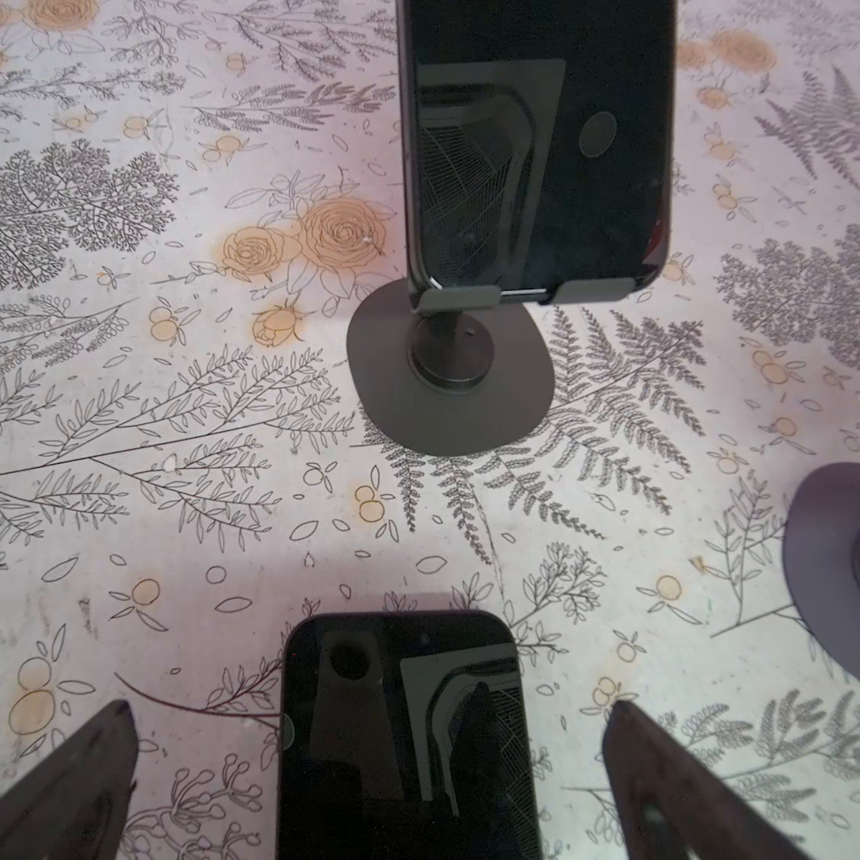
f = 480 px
Euclidean distance to the phone located at (x=405, y=760) from fingertips: 53mm.
the round-based stand located at (x=453, y=378) left/right of gripper: Right.
fingers-to-round-based stand located at (x=453, y=378) vertical offset, gripper frame: 27mm up.
